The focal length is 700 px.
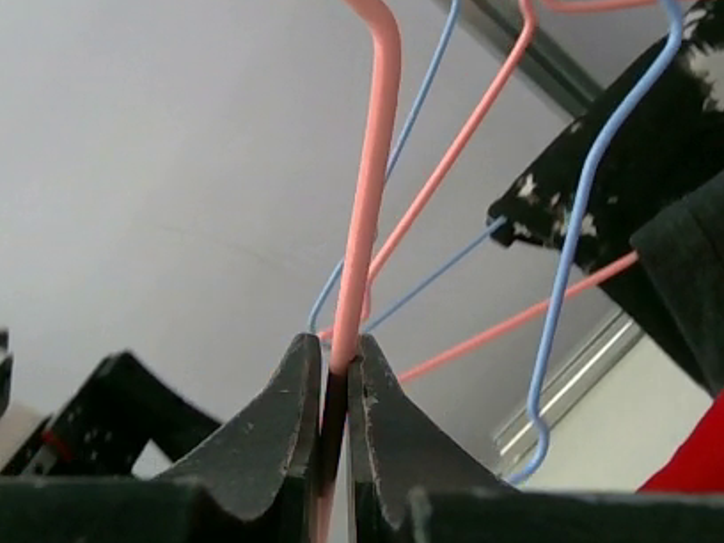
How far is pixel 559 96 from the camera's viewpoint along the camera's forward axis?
575 millimetres

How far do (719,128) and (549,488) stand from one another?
0.398m

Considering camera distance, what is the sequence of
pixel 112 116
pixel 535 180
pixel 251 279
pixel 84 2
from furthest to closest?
pixel 251 279 > pixel 112 116 > pixel 84 2 > pixel 535 180

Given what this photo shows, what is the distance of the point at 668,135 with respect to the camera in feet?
1.341

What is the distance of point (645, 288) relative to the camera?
0.436m

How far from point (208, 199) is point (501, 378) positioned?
365 millimetres

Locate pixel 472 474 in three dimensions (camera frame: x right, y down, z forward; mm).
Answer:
(12, 23, 78)

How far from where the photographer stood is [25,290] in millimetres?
643

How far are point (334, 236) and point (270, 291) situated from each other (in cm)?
8.4

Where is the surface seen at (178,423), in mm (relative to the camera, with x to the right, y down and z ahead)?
(-98, 81, 372)

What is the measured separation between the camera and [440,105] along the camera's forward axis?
2.029 feet

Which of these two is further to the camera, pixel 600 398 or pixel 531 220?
pixel 600 398

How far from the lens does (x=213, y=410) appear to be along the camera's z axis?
0.727 metres

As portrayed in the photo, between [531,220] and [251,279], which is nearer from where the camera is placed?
[531,220]

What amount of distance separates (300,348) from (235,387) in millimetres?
609

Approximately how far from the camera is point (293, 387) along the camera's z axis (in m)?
0.109

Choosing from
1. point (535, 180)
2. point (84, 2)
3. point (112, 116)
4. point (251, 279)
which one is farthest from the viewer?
point (251, 279)

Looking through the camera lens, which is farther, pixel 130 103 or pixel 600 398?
pixel 600 398

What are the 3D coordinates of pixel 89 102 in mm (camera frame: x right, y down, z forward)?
(-230, -143, 579)

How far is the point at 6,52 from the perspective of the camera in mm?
552

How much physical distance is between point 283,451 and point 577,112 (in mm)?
554

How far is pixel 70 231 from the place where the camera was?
2.052ft

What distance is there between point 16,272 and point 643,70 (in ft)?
1.799
